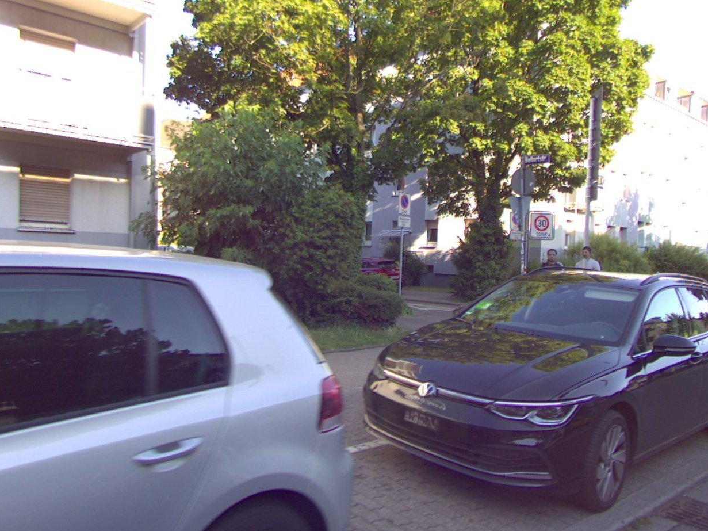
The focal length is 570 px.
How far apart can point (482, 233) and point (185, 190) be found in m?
12.9

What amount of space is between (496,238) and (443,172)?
4.85m

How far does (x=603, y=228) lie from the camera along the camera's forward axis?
2947 centimetres

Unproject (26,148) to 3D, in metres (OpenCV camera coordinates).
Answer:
(-6.93, -2.38, 11.73)

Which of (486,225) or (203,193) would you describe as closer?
(203,193)

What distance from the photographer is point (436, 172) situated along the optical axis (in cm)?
2443

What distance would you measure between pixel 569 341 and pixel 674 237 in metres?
33.5

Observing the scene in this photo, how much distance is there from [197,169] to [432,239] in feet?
71.2

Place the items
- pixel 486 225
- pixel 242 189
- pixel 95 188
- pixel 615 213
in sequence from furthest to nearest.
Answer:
pixel 615 213 → pixel 486 225 → pixel 95 188 → pixel 242 189

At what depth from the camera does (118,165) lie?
13.1 metres

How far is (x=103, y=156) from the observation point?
42.1 ft

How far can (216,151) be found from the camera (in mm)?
10581

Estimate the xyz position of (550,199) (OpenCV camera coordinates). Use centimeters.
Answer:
(858, -277, 2565)

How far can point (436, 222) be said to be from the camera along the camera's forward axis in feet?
99.2

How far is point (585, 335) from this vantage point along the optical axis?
4.22 metres

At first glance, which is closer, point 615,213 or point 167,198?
point 167,198

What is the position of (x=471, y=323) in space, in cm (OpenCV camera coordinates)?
(96, 46, 471)

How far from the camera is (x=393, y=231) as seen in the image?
104 ft

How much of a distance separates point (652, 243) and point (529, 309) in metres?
31.8

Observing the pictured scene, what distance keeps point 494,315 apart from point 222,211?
234 inches

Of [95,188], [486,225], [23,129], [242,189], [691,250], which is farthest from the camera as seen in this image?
[691,250]

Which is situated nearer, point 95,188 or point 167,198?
point 167,198

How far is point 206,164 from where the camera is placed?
9.81 meters
